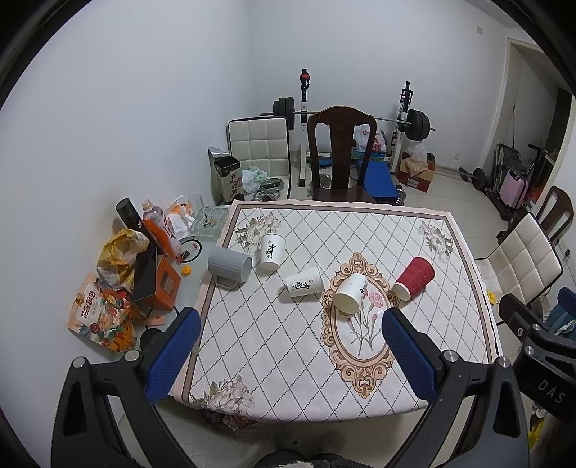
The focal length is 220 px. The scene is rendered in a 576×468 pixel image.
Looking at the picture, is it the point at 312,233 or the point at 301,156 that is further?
the point at 301,156

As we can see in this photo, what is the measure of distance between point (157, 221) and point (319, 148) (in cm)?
224.2

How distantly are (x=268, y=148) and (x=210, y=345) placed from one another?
1284 mm

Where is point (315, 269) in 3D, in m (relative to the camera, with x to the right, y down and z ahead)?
(0.066, 0.065, 0.560)

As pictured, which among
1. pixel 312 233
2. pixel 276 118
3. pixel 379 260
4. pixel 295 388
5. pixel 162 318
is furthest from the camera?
pixel 276 118

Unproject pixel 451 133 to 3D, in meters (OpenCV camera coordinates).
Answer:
(2.024, -1.388, 1.935)

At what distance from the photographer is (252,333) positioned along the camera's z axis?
0.524 metres

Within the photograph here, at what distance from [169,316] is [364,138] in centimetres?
218.3

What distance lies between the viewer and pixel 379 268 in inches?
24.77

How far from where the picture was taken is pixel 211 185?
3.983 ft

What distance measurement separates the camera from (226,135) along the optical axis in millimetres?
1360

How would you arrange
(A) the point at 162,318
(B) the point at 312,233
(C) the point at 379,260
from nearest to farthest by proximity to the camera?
(A) the point at 162,318 → (C) the point at 379,260 → (B) the point at 312,233

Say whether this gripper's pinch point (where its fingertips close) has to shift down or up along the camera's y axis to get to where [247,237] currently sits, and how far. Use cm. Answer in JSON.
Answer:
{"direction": "up", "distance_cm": 5.7}

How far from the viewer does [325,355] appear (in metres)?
0.478

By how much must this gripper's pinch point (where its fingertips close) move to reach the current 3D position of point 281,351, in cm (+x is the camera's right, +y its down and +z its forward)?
(-1.9, 22.3, 36.1)

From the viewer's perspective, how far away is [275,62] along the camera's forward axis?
1.635 metres

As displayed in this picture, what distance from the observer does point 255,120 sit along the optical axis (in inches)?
50.59

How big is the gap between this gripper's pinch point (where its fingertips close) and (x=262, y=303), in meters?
0.471

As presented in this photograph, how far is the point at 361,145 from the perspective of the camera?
200.3cm

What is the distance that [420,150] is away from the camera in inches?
72.75

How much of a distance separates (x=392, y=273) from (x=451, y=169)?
2.797m

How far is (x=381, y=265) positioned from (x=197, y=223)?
2.149 ft

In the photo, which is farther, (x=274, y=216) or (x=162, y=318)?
(x=274, y=216)

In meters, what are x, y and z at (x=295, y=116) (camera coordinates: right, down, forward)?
(0.056, -1.276, 1.951)

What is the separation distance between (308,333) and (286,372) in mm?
115

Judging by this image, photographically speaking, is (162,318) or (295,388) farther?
(162,318)

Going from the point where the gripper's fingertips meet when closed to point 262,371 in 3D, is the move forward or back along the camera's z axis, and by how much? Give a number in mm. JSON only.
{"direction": "forward", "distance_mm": 328}
